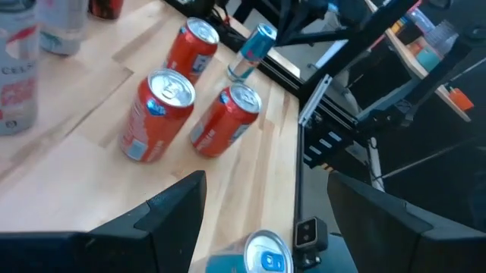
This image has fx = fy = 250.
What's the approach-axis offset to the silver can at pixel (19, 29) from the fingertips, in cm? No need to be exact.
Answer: Looks like 11 cm.
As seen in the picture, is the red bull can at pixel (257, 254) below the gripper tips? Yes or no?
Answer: Yes.
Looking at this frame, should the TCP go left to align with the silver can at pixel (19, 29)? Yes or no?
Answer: yes
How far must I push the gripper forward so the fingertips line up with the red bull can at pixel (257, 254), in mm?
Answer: 65 mm ahead.
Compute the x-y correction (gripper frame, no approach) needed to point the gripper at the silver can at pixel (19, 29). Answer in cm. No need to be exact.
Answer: It's 18 cm left and 7 cm up in the gripper's frame.
